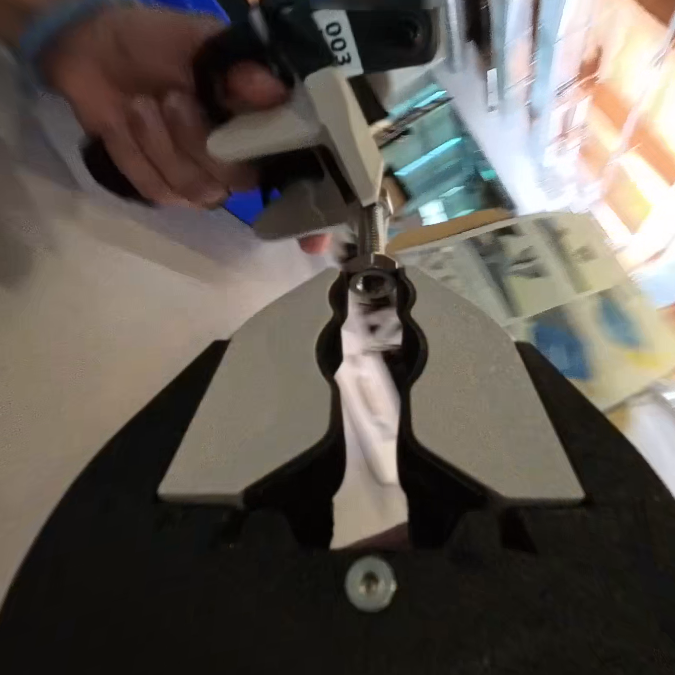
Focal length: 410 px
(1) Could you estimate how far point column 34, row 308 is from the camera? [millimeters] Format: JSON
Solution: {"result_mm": 197}
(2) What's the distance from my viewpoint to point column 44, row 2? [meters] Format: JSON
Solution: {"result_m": 0.192}
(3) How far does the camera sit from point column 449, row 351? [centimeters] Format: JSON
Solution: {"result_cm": 9.0}
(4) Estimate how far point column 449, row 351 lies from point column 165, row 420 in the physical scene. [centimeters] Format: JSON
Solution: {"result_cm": 5.9}
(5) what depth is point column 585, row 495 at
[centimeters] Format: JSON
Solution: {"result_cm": 6.2}
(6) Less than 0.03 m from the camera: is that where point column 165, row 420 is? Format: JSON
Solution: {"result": false}
